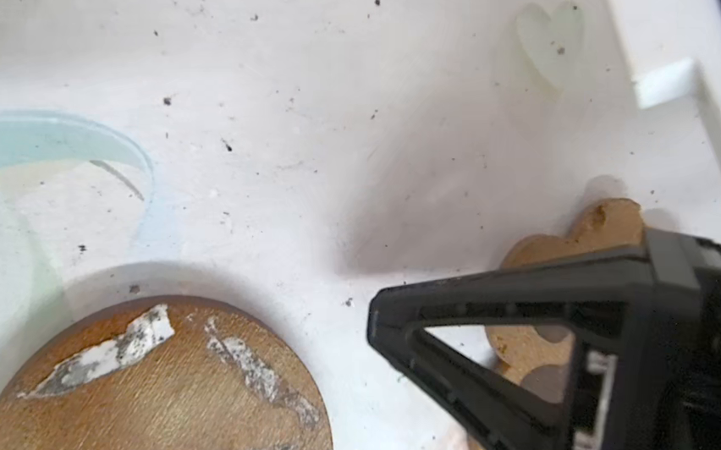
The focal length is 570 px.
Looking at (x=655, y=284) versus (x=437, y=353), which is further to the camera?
(x=437, y=353)

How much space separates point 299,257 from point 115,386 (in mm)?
68

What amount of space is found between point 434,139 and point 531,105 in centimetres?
4.6

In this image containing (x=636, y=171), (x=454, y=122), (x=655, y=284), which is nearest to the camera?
(x=655, y=284)

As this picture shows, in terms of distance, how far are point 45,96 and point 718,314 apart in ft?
0.618

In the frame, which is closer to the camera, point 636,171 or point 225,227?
point 225,227

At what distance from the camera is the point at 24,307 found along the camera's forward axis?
166mm

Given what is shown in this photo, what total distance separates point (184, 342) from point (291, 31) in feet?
0.330

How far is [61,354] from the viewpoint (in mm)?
161

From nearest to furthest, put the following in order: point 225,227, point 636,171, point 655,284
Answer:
point 655,284
point 225,227
point 636,171

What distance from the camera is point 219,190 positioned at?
185 mm

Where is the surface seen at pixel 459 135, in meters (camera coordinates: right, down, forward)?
(0.037, -0.033, 0.218)

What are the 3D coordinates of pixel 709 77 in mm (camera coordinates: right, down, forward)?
(81, -33, 135)

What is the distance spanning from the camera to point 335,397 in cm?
20.7

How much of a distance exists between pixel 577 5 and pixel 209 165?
0.532 ft

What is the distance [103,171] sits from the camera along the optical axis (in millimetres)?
171

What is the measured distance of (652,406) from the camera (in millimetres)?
139

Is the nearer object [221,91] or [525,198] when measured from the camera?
[221,91]

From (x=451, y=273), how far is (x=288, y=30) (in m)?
0.103

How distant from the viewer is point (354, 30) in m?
0.198

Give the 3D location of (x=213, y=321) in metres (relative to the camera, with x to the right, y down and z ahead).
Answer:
(-0.046, 0.027, 0.176)

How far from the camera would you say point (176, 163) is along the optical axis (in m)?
0.179

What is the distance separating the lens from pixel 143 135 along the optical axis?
174mm
